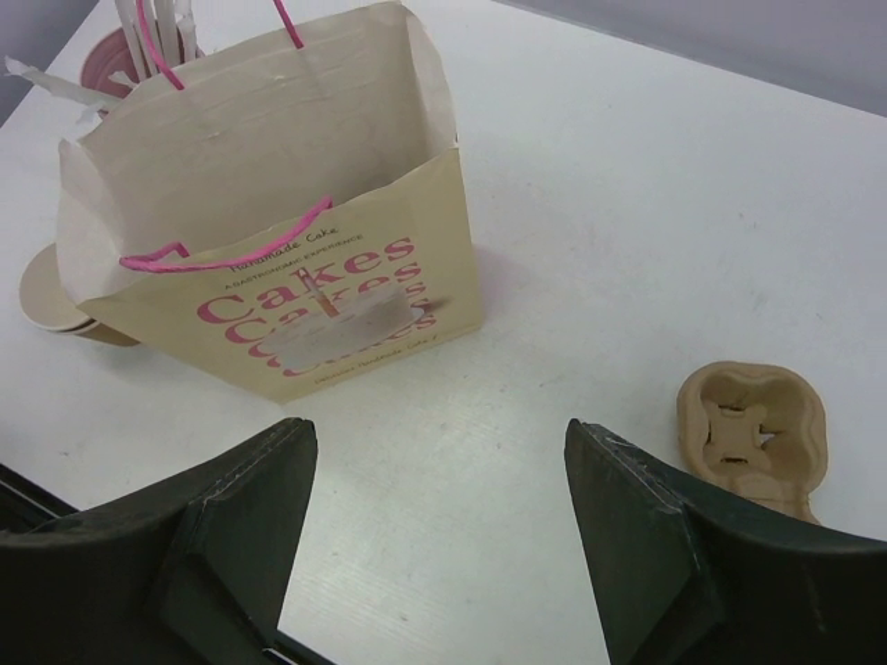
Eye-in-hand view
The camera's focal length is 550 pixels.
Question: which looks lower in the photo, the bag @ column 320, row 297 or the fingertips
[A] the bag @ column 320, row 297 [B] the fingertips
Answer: B

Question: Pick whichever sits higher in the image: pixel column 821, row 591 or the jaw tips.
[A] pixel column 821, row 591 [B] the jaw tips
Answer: B

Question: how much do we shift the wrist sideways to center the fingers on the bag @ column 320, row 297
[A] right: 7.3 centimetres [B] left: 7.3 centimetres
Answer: B

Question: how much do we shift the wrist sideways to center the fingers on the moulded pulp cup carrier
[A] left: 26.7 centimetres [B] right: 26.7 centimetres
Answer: B

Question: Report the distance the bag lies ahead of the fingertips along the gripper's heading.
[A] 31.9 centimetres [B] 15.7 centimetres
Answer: B

